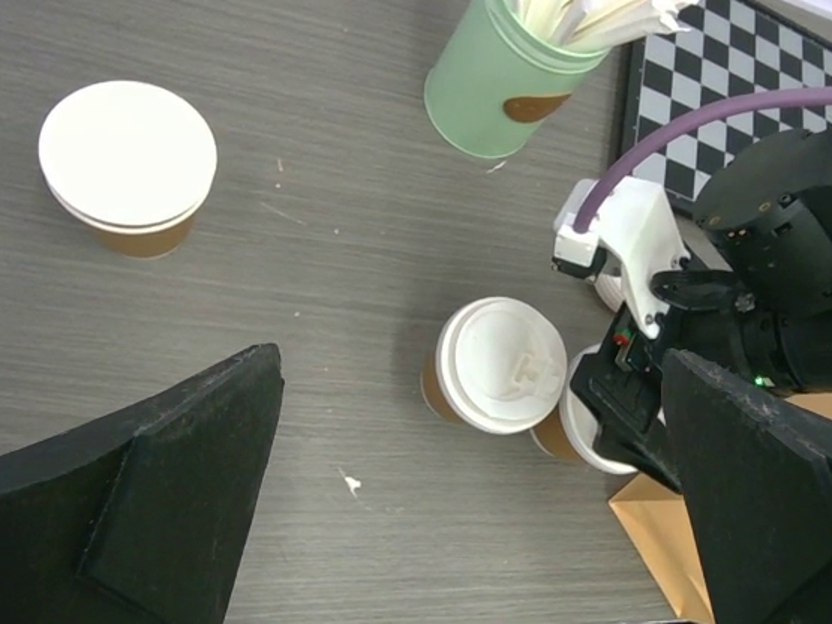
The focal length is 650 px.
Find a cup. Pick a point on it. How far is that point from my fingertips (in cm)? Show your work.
Where the fingertips would meet: at (470, 362), depth ≈ 14.9 cm
Cup: at (501, 81), depth ≈ 48.0 cm
Ahead = object depth - fingertip depth = 48.0 - 14.9 = 33.1 cm
Right of the fingertips ≈ 1.8 cm
Down from the fingertips ≈ -16.8 cm
Straight-line distance = √(ahead² + right² + down²) = √(33.1² + 1.8² + (-16.8)²) = 37.2 cm
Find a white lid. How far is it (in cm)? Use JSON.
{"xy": [125, 137], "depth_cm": 36.1}
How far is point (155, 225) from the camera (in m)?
0.363
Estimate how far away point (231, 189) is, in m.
0.483
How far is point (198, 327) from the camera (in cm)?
44.7
